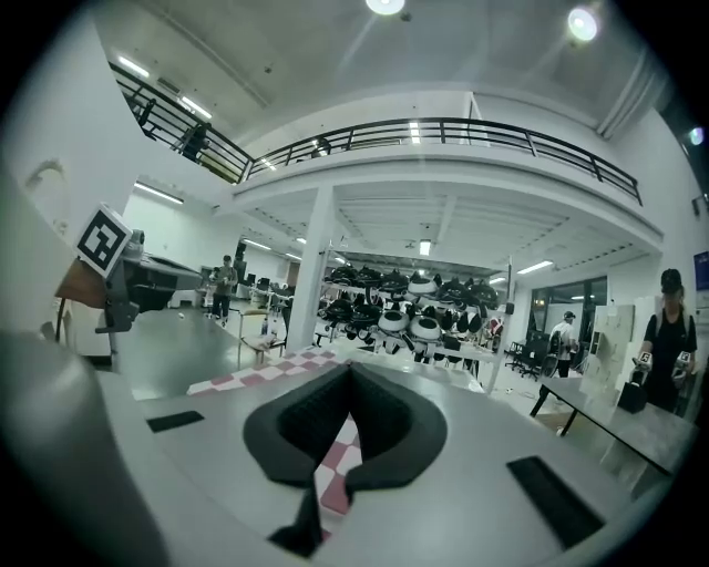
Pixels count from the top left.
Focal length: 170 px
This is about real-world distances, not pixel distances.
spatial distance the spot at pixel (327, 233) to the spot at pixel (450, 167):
1.55 metres
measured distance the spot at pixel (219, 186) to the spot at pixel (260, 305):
4.70 metres
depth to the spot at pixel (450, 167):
1.42 metres
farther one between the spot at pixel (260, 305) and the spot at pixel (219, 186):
the spot at pixel (260, 305)
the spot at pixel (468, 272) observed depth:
1.76 metres
